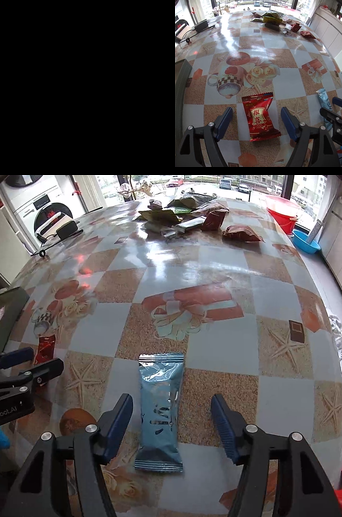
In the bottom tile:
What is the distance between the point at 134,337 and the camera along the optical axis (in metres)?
0.152

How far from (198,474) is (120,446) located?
67 millimetres

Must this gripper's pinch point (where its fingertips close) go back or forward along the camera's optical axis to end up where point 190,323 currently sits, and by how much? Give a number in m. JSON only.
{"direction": "forward", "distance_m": 0.024}

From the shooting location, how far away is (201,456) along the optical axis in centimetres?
10.2

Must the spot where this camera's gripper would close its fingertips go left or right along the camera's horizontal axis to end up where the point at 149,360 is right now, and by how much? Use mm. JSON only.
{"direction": "left", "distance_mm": 19}

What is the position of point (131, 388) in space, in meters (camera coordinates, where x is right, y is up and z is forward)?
(-0.033, -0.036, 0.132)

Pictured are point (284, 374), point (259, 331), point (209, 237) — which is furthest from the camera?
point (209, 237)

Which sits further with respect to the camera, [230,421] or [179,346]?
[179,346]

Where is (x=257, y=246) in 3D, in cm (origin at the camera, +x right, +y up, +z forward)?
(13.9, 16.4, 20.0)

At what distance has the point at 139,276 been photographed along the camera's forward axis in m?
0.188

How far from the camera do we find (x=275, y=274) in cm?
16.8

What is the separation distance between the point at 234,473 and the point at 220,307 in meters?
0.152

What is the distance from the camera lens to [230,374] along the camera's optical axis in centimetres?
12.7

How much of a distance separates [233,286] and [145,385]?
0.464 ft

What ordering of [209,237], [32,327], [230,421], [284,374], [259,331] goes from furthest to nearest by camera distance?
[209,237] > [32,327] > [259,331] > [284,374] > [230,421]

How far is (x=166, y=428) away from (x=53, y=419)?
0.124 m

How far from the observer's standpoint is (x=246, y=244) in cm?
20.3

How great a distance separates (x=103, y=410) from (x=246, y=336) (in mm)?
145

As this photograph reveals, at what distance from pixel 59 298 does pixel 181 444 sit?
0.817 feet

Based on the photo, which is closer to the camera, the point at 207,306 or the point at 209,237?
the point at 207,306

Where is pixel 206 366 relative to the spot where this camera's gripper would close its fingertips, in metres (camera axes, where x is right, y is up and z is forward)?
(0.028, 0.026, 0.005)

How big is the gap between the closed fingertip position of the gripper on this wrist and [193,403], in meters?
0.017

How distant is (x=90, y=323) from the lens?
167mm

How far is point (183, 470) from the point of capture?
9.8cm

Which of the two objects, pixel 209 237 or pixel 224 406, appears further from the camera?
pixel 209 237

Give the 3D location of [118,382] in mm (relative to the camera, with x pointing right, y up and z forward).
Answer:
(-46, -32, 135)

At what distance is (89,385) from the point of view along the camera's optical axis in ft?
0.448
